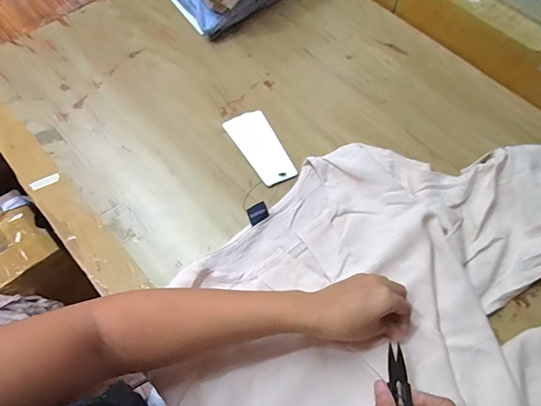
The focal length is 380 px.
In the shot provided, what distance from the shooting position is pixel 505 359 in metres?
0.386

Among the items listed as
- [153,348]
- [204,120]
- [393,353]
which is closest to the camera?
[153,348]

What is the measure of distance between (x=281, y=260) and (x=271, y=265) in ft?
0.045

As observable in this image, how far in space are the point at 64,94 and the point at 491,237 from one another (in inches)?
23.59

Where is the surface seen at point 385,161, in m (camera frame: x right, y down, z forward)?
(0.149, -0.054, 0.491)

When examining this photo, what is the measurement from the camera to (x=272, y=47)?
1.922 ft

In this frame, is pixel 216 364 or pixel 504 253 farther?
pixel 504 253

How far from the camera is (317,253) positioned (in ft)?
1.442

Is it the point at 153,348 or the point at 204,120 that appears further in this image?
the point at 204,120

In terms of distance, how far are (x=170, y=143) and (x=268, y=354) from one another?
0.299m

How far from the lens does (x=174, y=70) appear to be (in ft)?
1.872

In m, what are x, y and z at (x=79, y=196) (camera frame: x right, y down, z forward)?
(-0.239, -0.008, 0.470)

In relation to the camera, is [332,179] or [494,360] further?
[332,179]

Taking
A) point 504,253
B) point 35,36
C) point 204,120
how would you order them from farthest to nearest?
1. point 35,36
2. point 204,120
3. point 504,253

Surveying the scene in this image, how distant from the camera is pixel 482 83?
1.856ft

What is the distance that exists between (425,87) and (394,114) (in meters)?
0.067

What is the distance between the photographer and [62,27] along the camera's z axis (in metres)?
0.605

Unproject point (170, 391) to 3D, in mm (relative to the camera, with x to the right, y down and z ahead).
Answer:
(-99, 186, 372)

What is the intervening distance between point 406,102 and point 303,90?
0.503 ft

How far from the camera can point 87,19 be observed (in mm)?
612

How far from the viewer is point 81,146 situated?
507 millimetres

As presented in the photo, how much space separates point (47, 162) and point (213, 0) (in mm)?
323

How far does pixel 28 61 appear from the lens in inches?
22.38
